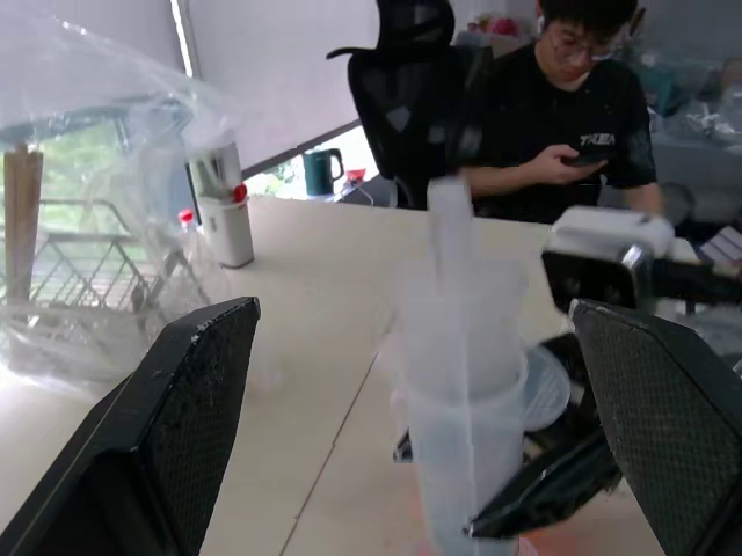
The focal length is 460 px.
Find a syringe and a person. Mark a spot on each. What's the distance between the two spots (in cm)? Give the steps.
Syringe: at (464, 382), depth ~ 13.9 cm
Person: at (555, 104), depth ~ 105.3 cm
Difference across the image ~ 59.6 cm
Depth difference = 105.3 - 13.9 = 91.4 cm
Straight-line distance = sqrt(difference across the image**2 + depth difference**2) = sqrt(59.6**2 + 91.4**2) = 109.1 cm
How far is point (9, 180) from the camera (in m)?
0.335
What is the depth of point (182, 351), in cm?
7.0
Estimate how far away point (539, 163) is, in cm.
103.6
